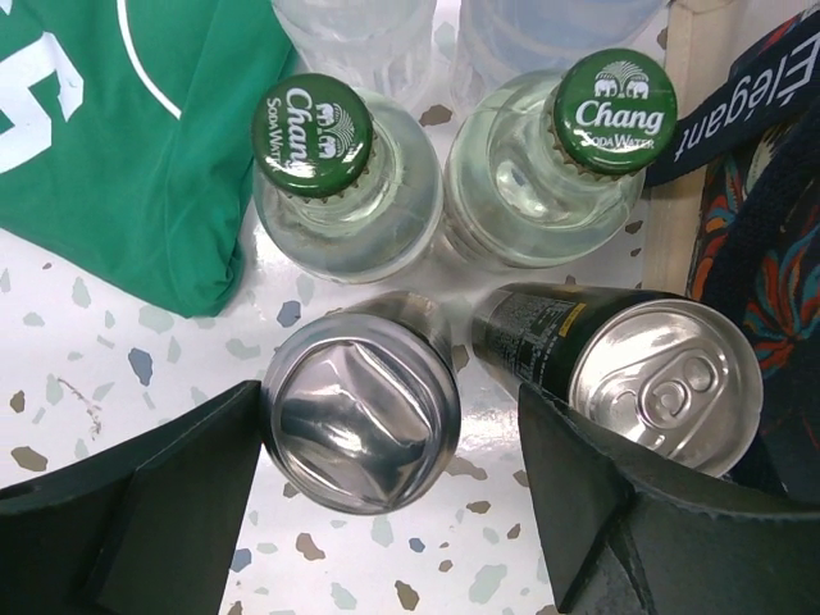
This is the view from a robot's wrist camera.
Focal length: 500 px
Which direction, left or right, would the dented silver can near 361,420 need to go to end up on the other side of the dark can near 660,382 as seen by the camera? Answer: right
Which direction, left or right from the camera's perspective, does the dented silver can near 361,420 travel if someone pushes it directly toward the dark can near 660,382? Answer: right
